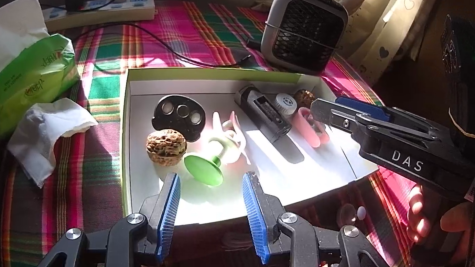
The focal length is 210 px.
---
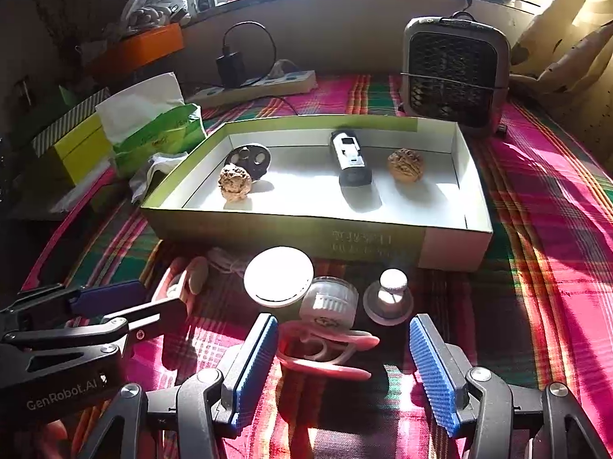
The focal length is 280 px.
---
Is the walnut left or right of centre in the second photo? right
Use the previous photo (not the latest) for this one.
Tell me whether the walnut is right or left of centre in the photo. left
